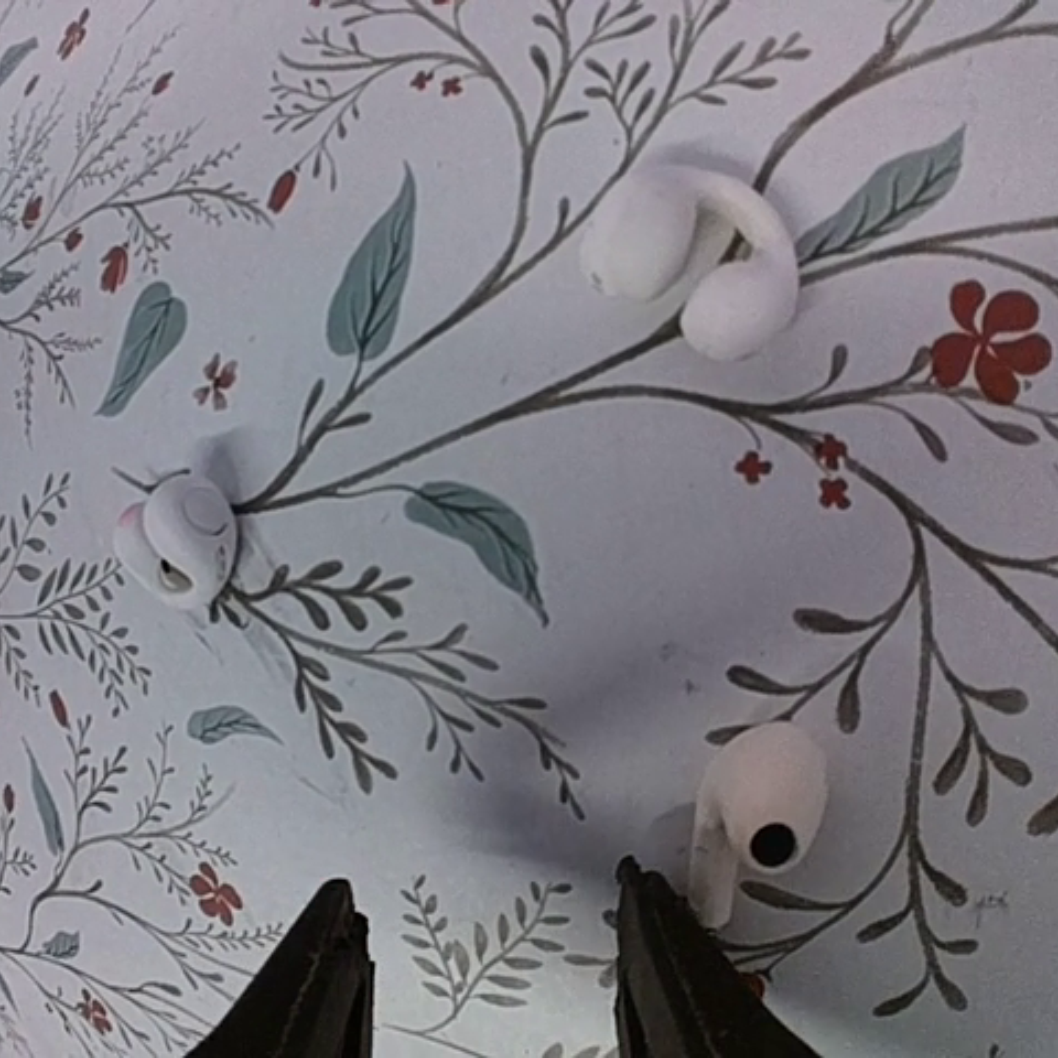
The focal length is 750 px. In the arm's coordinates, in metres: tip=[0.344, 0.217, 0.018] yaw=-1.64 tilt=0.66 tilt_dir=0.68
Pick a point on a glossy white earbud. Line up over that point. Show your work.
Glossy white earbud: pixel (642, 241)
Spot straight below the gripper: (526, 878)
Error right in the image ≈ 0.024 m
Error up in the image ≈ 0.084 m
Image right, in the arm's axes = (cos(yaw), sin(yaw)) = (cos(-1.64), sin(-1.64)) = (-0.069, -0.998)
Image up, in the arm's axes = (-sin(yaw), cos(yaw)) = (0.998, -0.069)
Move = error right × image right + error up × image up = 0.024 × (-0.069, -0.998) + 0.084 × (0.998, -0.069) = (0.082, -0.030) m
Goal = tip + move = (0.344, 0.217) + (0.082, -0.030) = (0.426, 0.187) m
Length of the move = √(0.082² + (-0.030)²) = 0.087 m
Lined up before moving (within 0.02 m)? 0.087 ≥ 0.02, so no
